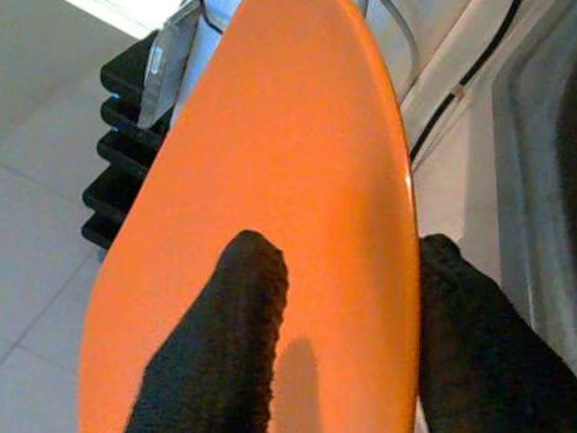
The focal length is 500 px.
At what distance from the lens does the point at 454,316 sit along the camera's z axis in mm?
75

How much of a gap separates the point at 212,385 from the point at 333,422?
2.14 inches

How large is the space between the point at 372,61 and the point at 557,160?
183mm

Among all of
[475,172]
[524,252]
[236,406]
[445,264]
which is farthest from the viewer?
[475,172]

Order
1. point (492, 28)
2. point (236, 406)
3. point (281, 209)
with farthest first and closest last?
point (492, 28) → point (281, 209) → point (236, 406)

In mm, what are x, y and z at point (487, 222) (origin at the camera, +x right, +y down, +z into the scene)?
(108, 3, 264)

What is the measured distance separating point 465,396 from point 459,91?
38.6 centimetres

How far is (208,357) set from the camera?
0.07 metres

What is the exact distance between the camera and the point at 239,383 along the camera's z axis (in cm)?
6.4

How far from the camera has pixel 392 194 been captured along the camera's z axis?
94mm

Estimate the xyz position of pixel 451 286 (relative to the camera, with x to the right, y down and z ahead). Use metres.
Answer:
(0.027, 0.011, 0.079)

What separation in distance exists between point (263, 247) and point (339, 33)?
7.0 centimetres

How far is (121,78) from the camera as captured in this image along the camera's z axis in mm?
596

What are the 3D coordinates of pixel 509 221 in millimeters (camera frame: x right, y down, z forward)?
(108, 2, 236)

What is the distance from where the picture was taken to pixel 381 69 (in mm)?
104

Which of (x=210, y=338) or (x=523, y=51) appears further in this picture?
(x=523, y=51)

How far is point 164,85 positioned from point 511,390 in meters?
0.46

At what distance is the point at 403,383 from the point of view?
84mm

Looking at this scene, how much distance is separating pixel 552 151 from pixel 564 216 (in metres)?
0.05

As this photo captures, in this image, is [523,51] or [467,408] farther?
[523,51]

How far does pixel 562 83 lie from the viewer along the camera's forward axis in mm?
272

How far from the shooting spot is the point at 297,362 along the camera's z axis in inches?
4.95

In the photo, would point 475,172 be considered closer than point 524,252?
No
